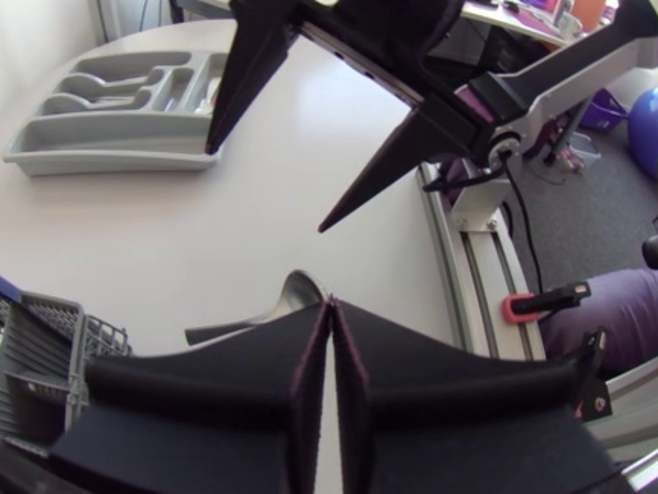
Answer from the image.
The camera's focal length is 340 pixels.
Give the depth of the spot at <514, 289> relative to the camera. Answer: 12.7 in
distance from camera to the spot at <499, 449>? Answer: 1.5 in
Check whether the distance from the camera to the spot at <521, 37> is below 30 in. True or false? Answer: false
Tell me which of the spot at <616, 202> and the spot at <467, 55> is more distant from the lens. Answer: the spot at <467, 55>
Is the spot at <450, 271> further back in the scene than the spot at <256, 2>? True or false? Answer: true
